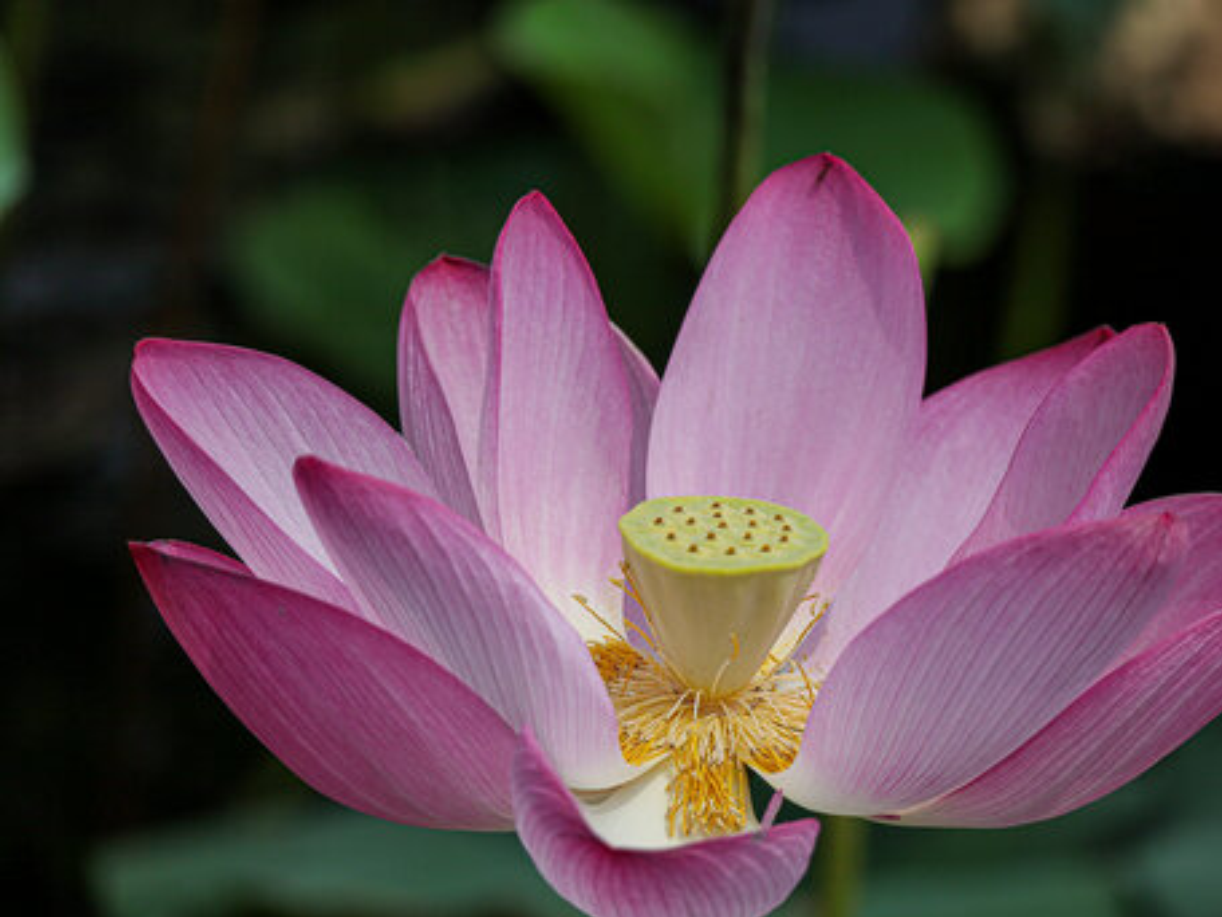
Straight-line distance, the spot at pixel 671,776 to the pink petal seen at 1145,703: 8.9 cm.
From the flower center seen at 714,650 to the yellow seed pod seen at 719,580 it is 2.3 cm.
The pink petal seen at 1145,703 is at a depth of 36.5 cm.
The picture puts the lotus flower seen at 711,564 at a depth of 40.7 cm.
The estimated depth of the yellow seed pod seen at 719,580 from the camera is 41.2 cm.
